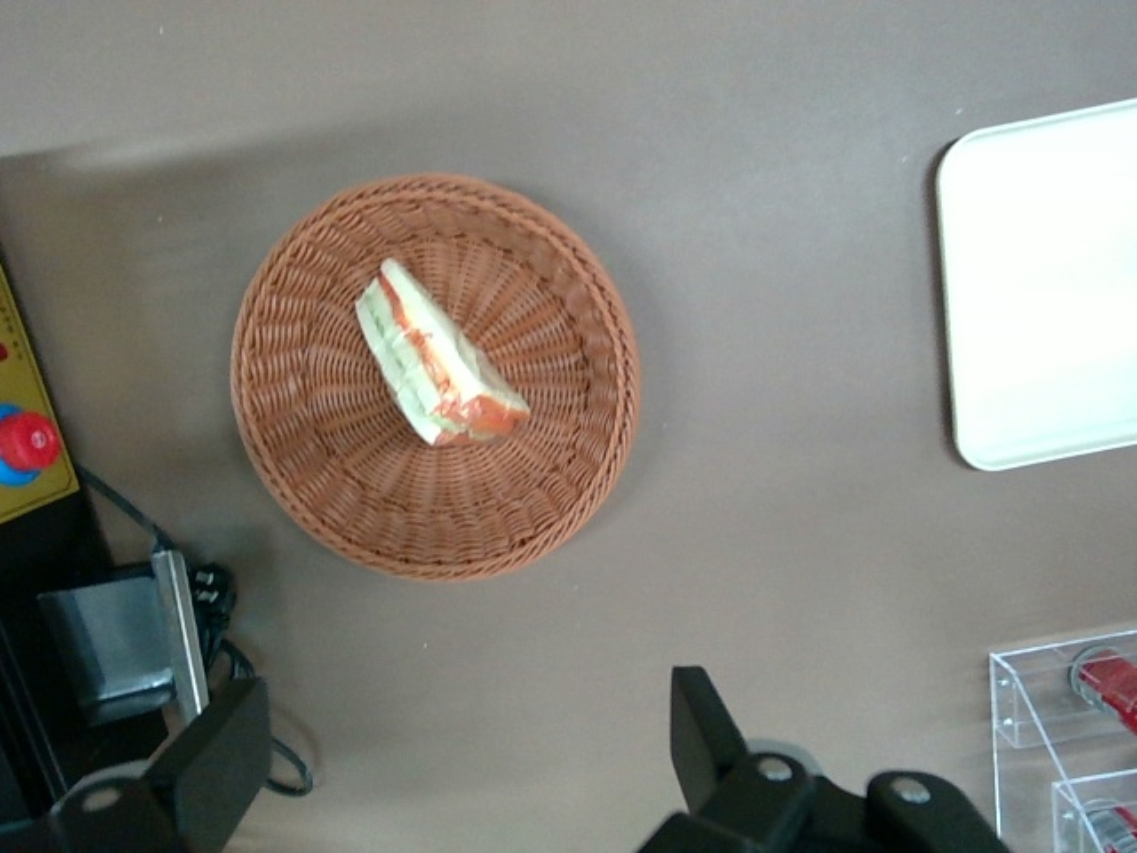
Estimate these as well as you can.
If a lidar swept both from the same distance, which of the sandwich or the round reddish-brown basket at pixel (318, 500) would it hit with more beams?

the round reddish-brown basket

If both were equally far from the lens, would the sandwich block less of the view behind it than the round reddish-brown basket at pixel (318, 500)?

yes

